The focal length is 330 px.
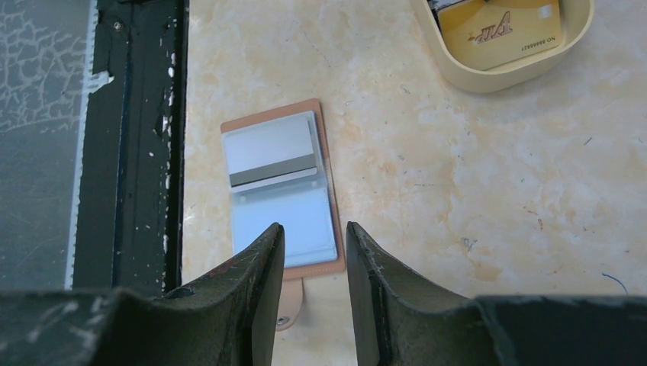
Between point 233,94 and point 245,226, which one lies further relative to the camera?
point 233,94

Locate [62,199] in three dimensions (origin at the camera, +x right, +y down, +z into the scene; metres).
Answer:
(-0.298, 0.016, 0.372)

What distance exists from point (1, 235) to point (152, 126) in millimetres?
233

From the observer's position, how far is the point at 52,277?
0.360m

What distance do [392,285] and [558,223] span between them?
0.230 meters

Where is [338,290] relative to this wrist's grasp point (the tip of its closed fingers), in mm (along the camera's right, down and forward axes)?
(16, 70, 133)

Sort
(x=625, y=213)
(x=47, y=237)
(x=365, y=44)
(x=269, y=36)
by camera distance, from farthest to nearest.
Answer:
(x=47, y=237), (x=269, y=36), (x=365, y=44), (x=625, y=213)

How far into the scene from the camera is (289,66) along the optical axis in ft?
1.076

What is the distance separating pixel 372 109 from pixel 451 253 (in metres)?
0.140

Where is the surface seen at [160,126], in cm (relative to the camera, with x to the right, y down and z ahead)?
(-17.8, -6.4, 35.8)

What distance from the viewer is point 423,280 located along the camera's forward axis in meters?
0.085

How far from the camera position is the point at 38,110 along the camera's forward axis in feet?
1.329

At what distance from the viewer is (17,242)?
380 mm

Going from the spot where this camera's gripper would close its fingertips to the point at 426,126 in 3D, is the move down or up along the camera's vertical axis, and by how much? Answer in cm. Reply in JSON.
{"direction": "up", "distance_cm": 7.1}

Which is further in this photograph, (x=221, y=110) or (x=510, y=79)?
(x=221, y=110)

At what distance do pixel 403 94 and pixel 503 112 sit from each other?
0.083 m

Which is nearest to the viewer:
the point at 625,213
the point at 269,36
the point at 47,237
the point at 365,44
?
the point at 625,213

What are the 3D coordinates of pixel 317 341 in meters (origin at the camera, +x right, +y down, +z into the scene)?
(-0.006, 0.134, 0.280)

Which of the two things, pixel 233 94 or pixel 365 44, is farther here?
pixel 233 94

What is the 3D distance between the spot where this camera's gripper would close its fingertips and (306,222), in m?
0.139

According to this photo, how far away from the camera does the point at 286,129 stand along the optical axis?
0.992ft

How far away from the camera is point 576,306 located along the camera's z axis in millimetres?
33

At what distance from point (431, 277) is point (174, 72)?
0.338 meters

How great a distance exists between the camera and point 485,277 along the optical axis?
253 mm

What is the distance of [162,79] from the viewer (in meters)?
0.367

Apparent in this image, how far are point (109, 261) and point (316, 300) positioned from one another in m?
0.228

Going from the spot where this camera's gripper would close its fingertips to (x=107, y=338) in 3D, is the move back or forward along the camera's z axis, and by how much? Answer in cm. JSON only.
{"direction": "back", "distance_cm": 11.8}
